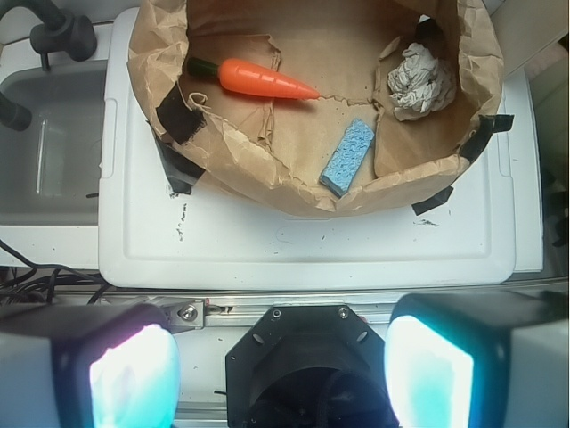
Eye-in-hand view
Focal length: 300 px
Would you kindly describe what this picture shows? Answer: A view from above shows an open brown paper bag holding a few items on a white surface, with a grey sink to the left and parts of a gripper at the bottom.
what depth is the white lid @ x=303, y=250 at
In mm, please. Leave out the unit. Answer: 278
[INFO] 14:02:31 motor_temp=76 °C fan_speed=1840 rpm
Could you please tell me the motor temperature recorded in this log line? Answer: 76 °C
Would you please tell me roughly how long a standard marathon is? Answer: About 42.2 kilometres
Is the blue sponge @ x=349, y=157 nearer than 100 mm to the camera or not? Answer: No.
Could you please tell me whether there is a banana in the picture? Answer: No, there is no banana in view.
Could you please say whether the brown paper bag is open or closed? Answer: It is open.
